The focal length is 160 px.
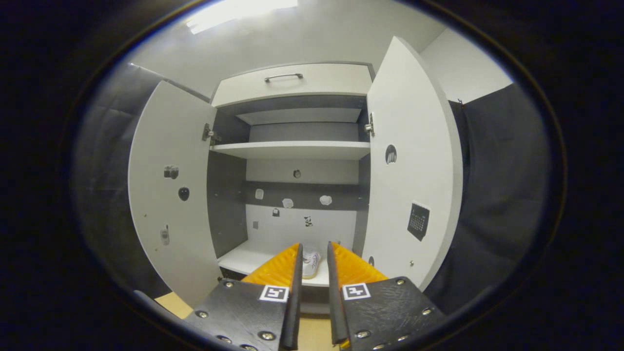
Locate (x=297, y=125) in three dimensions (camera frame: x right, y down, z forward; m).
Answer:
(-0.068, -0.276, 0.658)

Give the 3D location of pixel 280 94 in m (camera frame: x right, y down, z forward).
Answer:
(-0.095, -0.277, 0.383)

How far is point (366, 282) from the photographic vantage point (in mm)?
73

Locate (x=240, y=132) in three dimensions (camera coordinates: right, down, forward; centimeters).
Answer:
(-31.1, -22.6, 59.0)

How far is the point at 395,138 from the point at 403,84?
0.097 metres

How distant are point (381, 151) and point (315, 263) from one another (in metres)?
0.479

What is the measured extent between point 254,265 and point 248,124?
676 millimetres

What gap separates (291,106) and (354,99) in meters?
0.201

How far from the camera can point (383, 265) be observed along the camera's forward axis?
0.200 metres

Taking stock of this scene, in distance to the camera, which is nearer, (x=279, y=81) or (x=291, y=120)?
(x=279, y=81)

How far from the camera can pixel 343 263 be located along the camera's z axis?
10.1 centimetres

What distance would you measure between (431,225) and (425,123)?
117 millimetres

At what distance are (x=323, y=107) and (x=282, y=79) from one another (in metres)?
0.172

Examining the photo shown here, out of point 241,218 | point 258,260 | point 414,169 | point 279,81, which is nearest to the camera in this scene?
point 414,169

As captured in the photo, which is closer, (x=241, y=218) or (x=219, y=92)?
(x=219, y=92)

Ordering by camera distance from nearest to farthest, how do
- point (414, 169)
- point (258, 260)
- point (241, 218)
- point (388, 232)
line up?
point (414, 169), point (388, 232), point (258, 260), point (241, 218)

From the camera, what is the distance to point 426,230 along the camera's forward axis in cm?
11.6

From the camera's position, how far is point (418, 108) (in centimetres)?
13.2

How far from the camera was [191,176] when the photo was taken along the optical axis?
332 mm

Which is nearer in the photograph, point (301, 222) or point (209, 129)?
point (209, 129)

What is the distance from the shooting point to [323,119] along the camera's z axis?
600 mm

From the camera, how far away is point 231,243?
1.715 feet

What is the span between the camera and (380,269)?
208 mm
